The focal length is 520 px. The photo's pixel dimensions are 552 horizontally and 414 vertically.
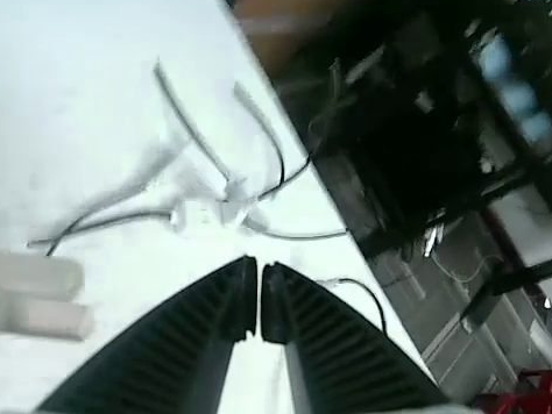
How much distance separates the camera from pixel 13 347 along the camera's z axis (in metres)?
0.322

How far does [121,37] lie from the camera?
1.538 feet

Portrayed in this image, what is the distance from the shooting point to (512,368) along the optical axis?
6.530ft

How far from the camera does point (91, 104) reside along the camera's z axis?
423 mm

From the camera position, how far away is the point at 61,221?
371 millimetres

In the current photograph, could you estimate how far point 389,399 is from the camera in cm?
8.8

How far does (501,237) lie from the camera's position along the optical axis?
2135 millimetres

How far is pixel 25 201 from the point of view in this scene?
36.0cm

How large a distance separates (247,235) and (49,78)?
0.674 feet

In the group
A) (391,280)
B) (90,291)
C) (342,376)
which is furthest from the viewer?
(391,280)

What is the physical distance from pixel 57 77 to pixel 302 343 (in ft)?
1.241

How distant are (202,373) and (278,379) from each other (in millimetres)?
358

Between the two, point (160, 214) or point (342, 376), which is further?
point (160, 214)

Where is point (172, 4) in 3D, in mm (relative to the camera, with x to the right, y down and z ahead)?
(-104, -205, 527)

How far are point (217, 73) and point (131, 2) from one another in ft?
0.336

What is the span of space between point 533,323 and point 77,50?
225.0 centimetres

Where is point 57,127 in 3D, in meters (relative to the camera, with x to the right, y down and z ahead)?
(-0.164, -0.060, 0.396)

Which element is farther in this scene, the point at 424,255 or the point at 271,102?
the point at 424,255

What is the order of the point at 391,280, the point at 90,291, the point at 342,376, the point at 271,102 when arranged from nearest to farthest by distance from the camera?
the point at 342,376
the point at 90,291
the point at 271,102
the point at 391,280

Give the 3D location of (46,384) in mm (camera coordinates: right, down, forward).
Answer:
(-140, 108, 327)

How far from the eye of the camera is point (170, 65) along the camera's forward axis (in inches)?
19.39

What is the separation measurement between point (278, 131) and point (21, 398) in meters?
0.342

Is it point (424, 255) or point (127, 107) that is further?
point (424, 255)
